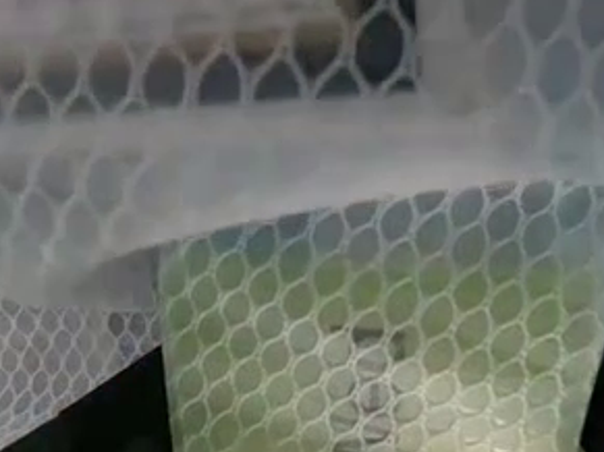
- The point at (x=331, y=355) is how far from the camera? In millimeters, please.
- 81 mm
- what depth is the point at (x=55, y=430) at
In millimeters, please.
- 70 mm
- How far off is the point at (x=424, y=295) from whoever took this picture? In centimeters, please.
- 8.0 cm
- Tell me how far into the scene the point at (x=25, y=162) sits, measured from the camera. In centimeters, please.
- 8.1 cm
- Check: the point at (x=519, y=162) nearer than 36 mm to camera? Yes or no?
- no
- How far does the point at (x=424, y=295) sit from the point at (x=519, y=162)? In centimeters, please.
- 1.9 cm
